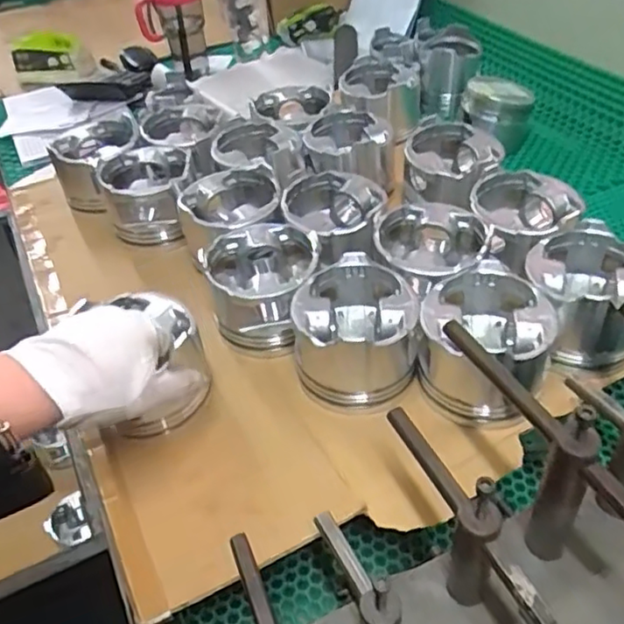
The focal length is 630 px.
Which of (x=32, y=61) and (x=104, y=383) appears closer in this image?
(x=104, y=383)

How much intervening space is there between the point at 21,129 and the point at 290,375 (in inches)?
32.77

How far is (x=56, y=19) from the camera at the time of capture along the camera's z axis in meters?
1.534

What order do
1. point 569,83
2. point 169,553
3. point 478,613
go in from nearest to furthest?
point 478,613
point 169,553
point 569,83

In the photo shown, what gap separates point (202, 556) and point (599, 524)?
0.264 m

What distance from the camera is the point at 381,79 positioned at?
87.7 centimetres

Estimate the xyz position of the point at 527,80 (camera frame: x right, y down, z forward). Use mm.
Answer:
(357, -385, 1053)

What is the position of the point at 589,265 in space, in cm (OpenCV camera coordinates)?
(24.9, -4.2, 56.9)

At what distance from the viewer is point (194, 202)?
2.137ft

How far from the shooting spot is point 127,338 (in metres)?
0.432

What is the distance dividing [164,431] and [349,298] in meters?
0.193

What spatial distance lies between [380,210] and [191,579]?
1.130 feet

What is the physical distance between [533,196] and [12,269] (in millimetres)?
973

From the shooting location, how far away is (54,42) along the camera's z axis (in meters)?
1.240

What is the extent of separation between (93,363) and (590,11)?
1.474 metres

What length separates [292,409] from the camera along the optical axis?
52.1cm

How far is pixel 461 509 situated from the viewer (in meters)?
0.344

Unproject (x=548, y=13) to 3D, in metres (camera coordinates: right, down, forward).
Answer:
(0.536, -0.676, 1.438)

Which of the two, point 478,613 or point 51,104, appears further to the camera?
point 51,104

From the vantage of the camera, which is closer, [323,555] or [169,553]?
[169,553]

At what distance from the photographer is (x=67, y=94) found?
1058mm

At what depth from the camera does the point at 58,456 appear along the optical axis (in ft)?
3.810

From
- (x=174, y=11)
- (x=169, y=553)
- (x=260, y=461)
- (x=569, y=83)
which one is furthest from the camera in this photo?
(x=174, y=11)
